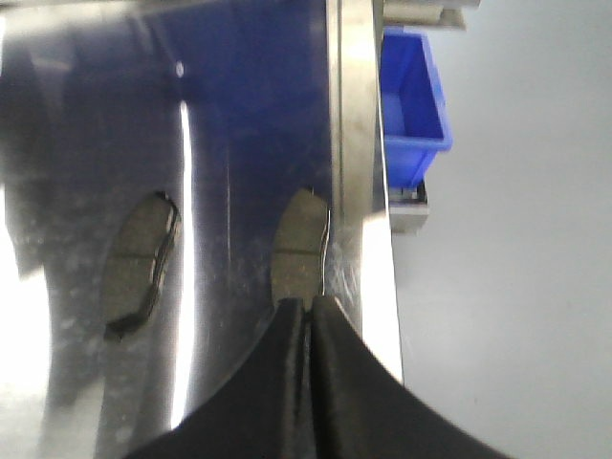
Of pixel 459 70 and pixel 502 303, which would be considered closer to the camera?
pixel 502 303

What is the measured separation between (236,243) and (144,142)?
0.131 metres

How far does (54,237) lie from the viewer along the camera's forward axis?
0.349 m

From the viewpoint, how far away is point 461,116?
4.977ft

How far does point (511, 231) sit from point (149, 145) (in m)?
1.127

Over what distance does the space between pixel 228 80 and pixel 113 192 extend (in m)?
0.144

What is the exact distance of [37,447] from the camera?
272mm

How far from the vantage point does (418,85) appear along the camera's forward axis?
3.709ft

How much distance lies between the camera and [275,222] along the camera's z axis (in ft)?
1.117

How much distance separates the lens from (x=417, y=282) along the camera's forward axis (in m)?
1.207

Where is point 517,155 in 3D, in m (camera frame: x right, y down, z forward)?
(0.637, -0.178, 1.440)

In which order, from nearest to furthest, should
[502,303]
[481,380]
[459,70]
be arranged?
[481,380], [502,303], [459,70]

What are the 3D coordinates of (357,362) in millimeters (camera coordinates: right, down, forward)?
(9, 27, 85)

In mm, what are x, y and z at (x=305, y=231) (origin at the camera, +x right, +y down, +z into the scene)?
(-1, 12, 321)

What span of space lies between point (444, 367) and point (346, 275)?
2.898 ft

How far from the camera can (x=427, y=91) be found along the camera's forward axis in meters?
1.078

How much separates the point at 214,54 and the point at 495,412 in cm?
96.8

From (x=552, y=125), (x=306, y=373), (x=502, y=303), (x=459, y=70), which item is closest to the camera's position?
(x=306, y=373)

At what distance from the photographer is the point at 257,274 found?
320 millimetres

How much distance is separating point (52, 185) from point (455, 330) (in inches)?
39.08

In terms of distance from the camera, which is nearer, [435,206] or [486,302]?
[486,302]

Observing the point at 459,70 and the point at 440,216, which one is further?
the point at 459,70

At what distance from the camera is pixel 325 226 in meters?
0.326
